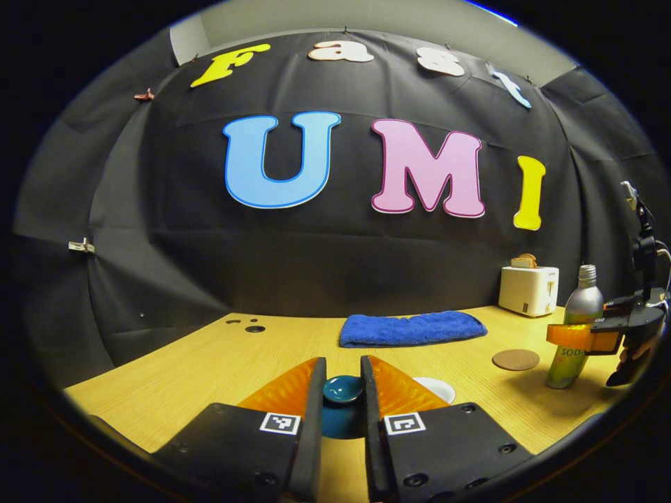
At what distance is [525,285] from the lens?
479mm

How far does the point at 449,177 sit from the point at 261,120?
56.4 centimetres

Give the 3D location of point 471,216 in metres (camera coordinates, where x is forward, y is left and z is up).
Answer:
(0.561, -0.395, 0.120)

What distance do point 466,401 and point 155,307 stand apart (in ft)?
2.575

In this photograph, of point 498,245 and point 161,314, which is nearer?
point 161,314

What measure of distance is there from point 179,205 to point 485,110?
107.3cm

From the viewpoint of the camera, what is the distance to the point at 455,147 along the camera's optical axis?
0.533 meters

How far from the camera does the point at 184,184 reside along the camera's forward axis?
0.512 m

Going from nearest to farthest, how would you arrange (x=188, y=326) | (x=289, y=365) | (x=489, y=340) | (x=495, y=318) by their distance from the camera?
(x=289, y=365) → (x=489, y=340) → (x=495, y=318) → (x=188, y=326)

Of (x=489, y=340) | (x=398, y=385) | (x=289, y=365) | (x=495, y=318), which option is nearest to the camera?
(x=398, y=385)

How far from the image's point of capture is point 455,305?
0.614 metres

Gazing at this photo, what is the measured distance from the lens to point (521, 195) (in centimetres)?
54.6

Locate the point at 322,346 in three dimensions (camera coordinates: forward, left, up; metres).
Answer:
(0.429, 0.029, -0.226)

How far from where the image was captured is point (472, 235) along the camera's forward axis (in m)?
0.576

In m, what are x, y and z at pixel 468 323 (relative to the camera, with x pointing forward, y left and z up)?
(0.447, -0.321, -0.197)

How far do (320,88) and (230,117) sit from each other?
0.286 metres

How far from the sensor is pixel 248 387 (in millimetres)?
250

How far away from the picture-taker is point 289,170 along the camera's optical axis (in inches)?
21.02

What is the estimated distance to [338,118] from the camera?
1.711ft

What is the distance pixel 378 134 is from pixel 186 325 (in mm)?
863

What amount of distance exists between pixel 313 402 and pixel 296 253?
0.515 metres

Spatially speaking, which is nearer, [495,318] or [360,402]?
[360,402]

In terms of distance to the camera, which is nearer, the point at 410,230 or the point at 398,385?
the point at 398,385
